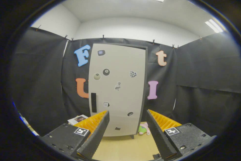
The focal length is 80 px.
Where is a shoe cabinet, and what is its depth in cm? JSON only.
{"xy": [141, 89], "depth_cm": 53.4}
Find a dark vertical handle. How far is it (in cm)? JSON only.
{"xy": [93, 102], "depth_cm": 48.3}
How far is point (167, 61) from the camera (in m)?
1.122
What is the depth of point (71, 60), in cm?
98.1
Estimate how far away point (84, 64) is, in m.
1.014
